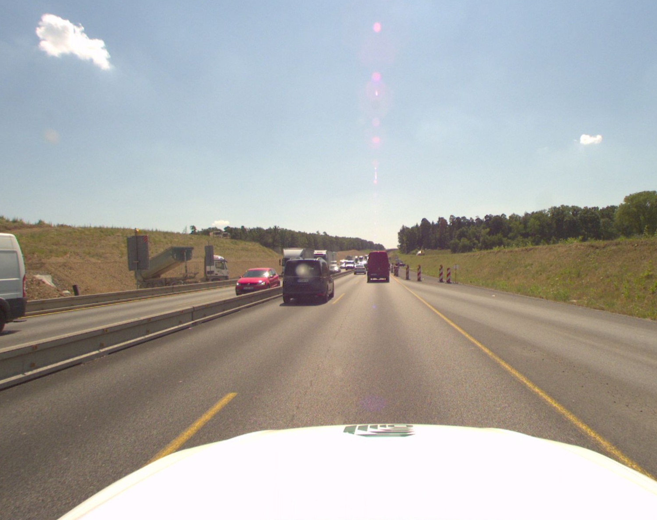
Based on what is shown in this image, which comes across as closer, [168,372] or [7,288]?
[168,372]

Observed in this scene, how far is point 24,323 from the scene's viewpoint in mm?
11751

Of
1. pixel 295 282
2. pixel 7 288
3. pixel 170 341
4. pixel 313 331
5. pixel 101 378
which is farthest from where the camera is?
pixel 295 282

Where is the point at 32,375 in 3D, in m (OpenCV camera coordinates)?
(-4.04, 1.58, 6.36)

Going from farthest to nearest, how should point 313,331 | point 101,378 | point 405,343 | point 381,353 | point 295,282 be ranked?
point 295,282 > point 313,331 > point 405,343 > point 381,353 > point 101,378

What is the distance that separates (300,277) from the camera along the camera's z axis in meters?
16.3

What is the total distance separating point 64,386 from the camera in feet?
19.0

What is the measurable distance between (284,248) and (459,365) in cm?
4567

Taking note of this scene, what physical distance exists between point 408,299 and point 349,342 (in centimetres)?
995

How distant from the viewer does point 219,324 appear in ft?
38.7

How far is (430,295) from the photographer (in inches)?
800

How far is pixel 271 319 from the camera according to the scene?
40.6 ft

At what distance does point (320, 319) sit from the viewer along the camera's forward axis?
40.0 feet

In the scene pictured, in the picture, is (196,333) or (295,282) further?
(295,282)

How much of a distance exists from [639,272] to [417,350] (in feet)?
52.0

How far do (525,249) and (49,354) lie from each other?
124ft

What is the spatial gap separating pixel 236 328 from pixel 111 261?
6497 cm

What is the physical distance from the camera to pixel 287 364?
22.0 feet

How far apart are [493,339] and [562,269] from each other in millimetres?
20401

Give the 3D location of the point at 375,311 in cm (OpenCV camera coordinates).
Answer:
(160, 166, 1389)

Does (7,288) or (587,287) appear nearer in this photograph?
(7,288)

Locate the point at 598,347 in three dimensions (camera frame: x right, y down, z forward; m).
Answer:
(4.82, 1.54, 7.10)

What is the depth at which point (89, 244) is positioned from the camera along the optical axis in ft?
252
